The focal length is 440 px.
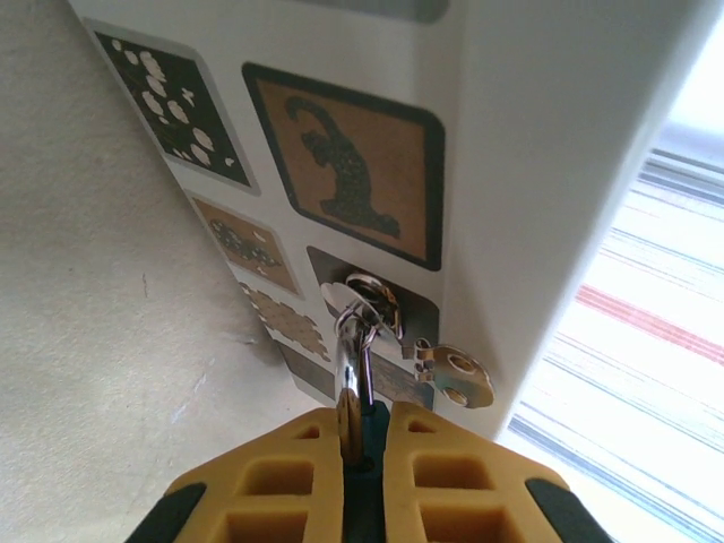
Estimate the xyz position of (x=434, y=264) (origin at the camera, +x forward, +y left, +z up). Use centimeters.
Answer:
(6.6, -1.2, 0.1)

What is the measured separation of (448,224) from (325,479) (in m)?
0.041

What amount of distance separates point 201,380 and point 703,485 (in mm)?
697

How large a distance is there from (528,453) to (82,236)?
2.230 ft

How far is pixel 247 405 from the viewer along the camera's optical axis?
0.187m

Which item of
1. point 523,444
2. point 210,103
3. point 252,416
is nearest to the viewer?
point 210,103

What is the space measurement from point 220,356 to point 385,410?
8.6 cm

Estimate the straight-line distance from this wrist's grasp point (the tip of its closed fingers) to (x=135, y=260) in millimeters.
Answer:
69

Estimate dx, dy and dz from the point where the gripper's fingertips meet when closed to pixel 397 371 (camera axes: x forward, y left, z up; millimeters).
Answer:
(9, -9, 10)

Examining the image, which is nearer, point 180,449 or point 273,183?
point 273,183

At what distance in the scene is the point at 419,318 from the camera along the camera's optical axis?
0.079 meters

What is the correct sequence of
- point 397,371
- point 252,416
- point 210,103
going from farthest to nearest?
1. point 252,416
2. point 397,371
3. point 210,103

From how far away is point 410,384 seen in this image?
105mm

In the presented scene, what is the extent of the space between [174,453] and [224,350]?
42 millimetres

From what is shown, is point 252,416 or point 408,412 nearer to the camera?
point 408,412

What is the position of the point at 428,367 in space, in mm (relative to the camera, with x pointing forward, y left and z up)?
(90, -15, -20)

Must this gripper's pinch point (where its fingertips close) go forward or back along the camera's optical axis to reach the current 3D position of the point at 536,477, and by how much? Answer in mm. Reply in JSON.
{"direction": "back", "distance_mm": 31}

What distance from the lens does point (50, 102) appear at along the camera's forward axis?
8.0cm

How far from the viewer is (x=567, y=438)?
0.627m

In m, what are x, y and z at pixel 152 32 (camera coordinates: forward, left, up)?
(0.063, 0.029, 0.034)

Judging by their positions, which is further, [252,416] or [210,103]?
[252,416]

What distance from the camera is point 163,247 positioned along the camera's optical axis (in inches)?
4.52

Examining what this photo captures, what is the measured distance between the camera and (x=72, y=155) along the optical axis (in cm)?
8.7

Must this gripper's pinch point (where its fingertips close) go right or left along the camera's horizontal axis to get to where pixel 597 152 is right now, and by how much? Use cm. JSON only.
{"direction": "right", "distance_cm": 2.2}

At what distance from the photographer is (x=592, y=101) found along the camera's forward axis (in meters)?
0.038

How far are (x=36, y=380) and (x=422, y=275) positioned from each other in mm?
94

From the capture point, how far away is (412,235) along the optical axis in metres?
0.064
